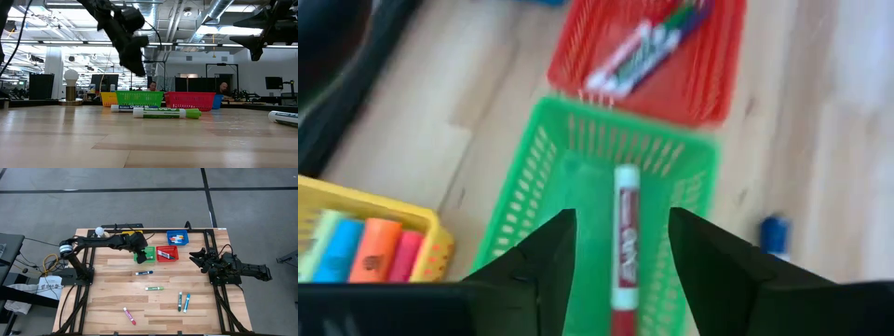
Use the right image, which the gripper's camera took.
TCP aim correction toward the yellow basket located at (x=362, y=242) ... Left 6.0 in, down 1.9 in.
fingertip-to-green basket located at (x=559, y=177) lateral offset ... Left 1.6 in.
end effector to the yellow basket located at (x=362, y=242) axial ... 2.3 in.
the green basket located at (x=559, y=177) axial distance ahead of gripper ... 4.5 in.
